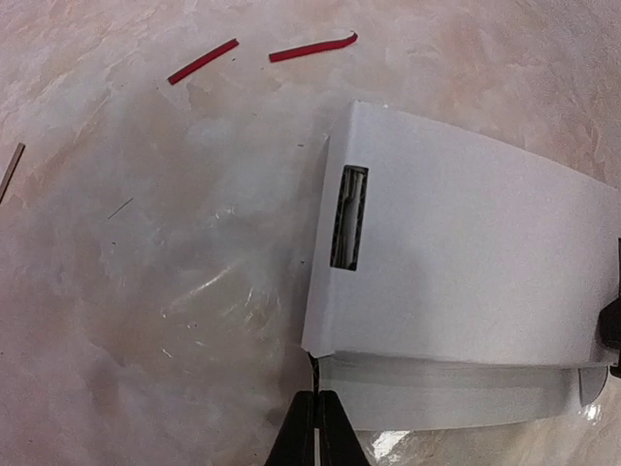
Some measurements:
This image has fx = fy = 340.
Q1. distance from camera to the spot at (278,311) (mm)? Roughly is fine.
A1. 115 millimetres

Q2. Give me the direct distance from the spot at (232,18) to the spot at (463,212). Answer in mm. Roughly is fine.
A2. 133 millimetres

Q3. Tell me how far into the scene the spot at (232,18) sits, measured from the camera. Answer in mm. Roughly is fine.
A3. 138 millimetres

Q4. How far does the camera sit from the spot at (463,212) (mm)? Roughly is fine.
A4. 104 millimetres

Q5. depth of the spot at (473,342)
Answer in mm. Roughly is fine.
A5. 96 millimetres

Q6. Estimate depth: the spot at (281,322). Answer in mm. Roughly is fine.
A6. 114 millimetres

